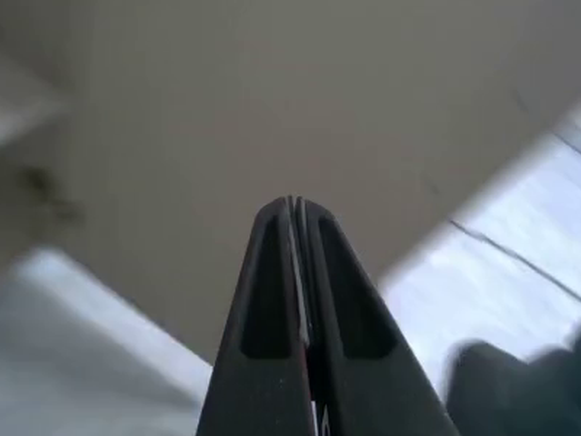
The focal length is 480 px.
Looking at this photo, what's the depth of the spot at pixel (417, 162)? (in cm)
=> 37 centimeters
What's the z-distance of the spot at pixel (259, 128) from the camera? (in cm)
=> 41 centimeters
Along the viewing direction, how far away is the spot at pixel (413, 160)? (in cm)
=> 37 centimeters
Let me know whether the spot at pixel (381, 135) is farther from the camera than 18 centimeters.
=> yes
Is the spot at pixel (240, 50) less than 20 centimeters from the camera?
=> no
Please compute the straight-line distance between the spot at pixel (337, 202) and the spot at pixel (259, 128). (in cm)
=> 9 centimeters
